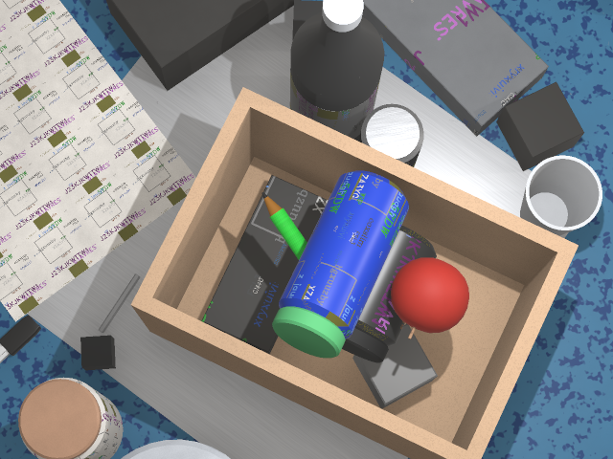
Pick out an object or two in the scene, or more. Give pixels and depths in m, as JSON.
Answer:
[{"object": "jar", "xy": [69, 422], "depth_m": 1.160}, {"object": "block", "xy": [98, 352], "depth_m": 1.296}]

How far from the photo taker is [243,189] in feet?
4.433

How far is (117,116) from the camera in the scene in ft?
4.482

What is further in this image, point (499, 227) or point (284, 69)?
point (284, 69)

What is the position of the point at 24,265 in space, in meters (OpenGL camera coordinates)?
(-0.257, -0.033, -1.337)

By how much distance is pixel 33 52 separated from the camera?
1.377m

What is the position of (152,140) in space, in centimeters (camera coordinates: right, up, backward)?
(-14.3, 8.3, -136.2)

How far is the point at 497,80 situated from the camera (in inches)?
52.68

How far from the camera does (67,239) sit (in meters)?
1.343

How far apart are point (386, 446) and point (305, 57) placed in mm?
363

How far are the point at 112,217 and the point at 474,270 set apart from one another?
335 millimetres

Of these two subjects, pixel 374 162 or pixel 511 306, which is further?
pixel 511 306

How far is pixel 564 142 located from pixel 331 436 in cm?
33.6

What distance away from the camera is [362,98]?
47.31 inches

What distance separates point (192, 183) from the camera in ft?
4.444

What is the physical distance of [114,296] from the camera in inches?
52.49

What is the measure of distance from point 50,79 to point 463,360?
1.520 feet
